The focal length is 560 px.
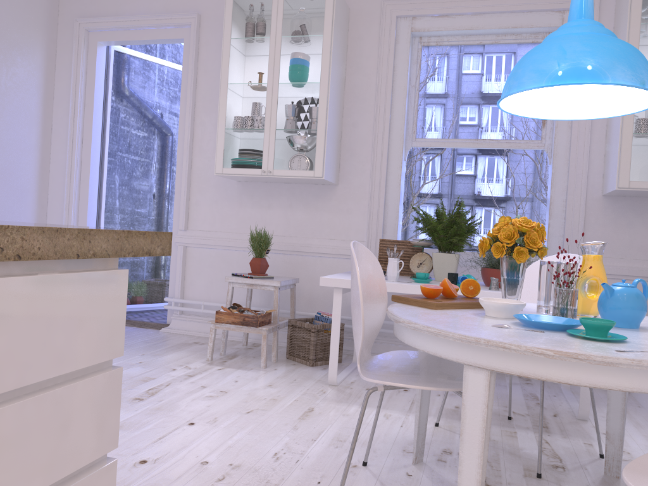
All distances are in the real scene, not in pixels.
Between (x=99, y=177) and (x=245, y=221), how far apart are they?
155 cm

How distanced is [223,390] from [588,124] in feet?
9.40

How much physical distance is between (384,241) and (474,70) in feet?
4.73

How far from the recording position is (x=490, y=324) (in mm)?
1608

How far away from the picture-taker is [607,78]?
1858 millimetres

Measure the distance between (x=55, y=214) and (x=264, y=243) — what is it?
2.21 metres

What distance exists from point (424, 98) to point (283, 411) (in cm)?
257

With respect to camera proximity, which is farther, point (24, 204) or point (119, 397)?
point (24, 204)

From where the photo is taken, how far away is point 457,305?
6.36 ft

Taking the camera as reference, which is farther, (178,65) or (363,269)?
(178,65)

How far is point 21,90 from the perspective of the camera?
4.53 meters

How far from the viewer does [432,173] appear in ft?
23.9

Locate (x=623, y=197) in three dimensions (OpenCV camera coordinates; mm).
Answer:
(1954, -299, 3660)

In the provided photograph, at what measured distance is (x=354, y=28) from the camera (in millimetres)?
4153

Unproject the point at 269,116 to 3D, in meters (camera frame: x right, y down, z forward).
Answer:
(-0.38, -0.88, 3.91)

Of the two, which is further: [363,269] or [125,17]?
[125,17]

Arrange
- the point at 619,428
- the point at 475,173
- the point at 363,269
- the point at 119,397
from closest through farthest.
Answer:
1. the point at 119,397
2. the point at 363,269
3. the point at 619,428
4. the point at 475,173

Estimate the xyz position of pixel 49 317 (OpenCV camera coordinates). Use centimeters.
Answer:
(-38, 10, 77)

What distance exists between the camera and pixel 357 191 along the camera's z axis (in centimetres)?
414

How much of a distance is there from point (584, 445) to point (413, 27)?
2966 mm

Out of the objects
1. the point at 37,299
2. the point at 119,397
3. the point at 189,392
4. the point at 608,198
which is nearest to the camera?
the point at 37,299

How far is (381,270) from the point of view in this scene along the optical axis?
204cm

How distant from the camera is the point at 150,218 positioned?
5.41 meters
